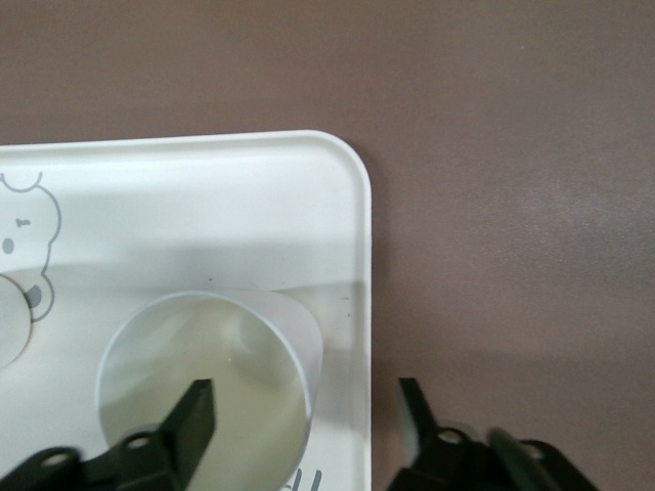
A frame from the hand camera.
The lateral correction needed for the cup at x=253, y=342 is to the left.
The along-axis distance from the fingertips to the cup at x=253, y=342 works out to 5.0 cm.
